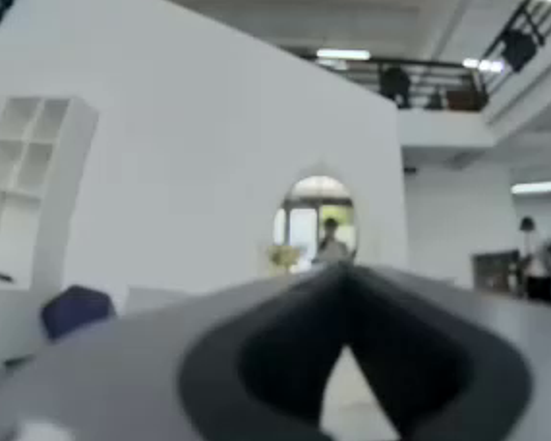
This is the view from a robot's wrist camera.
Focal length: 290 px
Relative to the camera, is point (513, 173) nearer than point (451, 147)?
No
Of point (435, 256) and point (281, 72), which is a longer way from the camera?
Point (435, 256), it's more distant.
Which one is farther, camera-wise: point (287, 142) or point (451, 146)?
Farther: point (451, 146)
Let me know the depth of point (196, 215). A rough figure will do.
I'd estimate 1.6 metres.
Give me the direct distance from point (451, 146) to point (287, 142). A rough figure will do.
Approximately 2.4 metres.
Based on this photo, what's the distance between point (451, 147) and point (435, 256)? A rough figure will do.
Just about 1.7 metres.
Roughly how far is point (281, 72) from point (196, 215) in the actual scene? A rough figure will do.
Somewhere around 1.0 metres.
